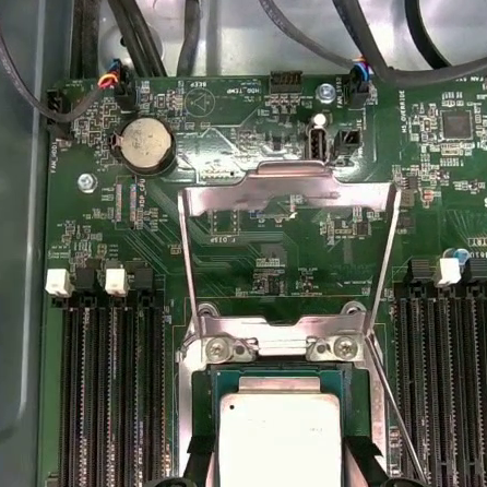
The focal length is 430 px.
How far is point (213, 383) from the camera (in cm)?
15.6
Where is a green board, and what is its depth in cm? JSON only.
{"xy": [287, 261], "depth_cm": 16.6}
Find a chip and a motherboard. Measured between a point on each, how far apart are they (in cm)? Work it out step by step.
Chip: pixel (455, 120), depth ≈ 17.0 cm
Motherboard: pixel (486, 333), depth ≈ 15.7 cm
Offset in the image plane ≈ 8.3 cm
Depth offset = 17.0 - 15.7 = 1.3 cm
Distance = √(offset in the image plane² + depth offset²) = √(8.3² + 1.3²) = 8.4 cm
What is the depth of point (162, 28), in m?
0.195
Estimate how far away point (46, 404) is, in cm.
15.9
